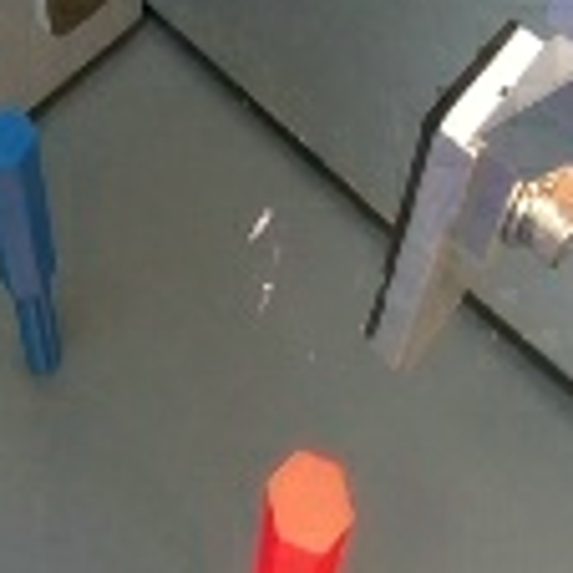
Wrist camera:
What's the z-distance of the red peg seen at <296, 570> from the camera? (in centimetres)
Around 21.1 cm.
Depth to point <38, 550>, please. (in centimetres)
Around 29.5 cm.
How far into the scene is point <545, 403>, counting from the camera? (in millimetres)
Around 353 mm.
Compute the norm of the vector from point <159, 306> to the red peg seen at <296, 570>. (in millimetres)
Around 162 mm.
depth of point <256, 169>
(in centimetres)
Around 39.8 cm.
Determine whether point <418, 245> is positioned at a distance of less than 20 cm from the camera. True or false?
True.
